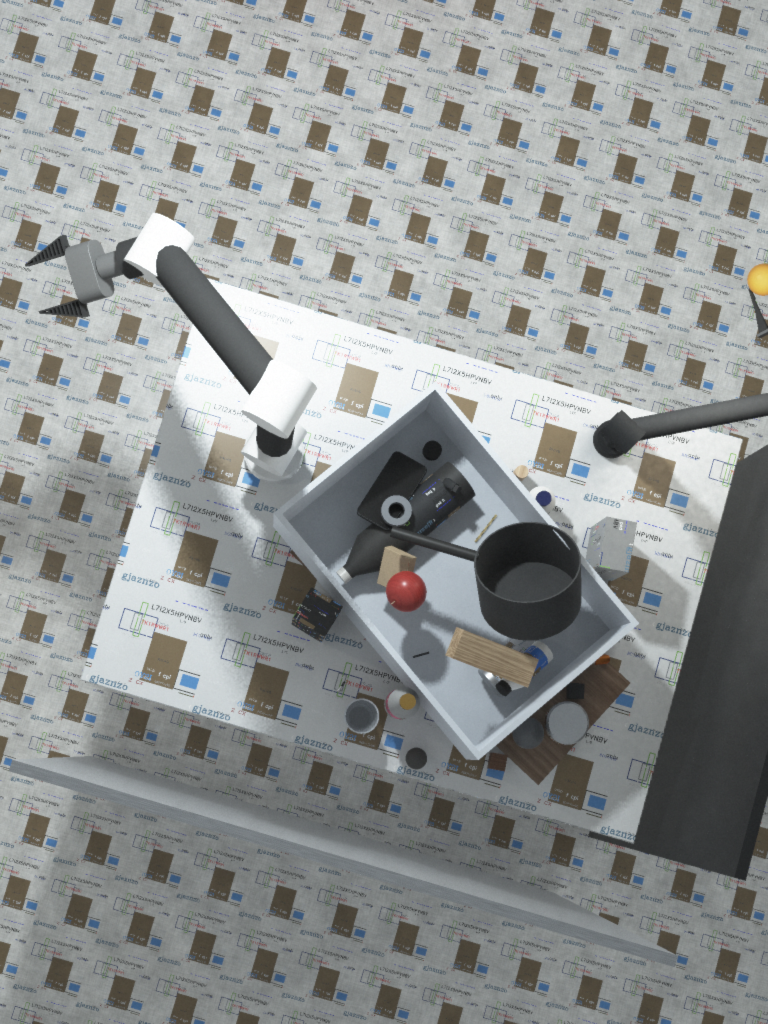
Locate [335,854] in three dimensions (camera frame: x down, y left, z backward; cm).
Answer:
(57.4, 8.1, -314.4)

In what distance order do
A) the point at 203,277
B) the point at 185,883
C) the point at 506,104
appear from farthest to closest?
the point at 506,104
the point at 185,883
the point at 203,277

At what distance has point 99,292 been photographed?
3401 millimetres

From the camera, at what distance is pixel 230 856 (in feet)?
14.721

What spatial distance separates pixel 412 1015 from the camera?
4467 millimetres

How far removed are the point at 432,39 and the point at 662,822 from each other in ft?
6.969

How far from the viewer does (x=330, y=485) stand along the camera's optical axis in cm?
372.9

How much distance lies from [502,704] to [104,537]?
1280mm

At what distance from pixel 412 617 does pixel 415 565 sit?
10.4cm

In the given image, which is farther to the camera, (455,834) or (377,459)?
(455,834)

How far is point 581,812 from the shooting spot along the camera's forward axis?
12.182 ft

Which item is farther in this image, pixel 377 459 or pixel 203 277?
pixel 377 459

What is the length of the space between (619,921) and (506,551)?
1332 millimetres

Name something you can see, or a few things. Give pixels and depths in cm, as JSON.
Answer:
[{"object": "cup", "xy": [361, 716], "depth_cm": 370.6}, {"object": "phone", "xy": [389, 484], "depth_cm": 369.3}]

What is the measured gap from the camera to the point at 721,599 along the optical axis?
385.2cm

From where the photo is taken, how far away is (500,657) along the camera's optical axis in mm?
3531

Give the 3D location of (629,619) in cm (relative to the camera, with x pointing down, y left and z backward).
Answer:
(20.3, -46.4, -354.5)

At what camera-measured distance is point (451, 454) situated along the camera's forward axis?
378.4 centimetres
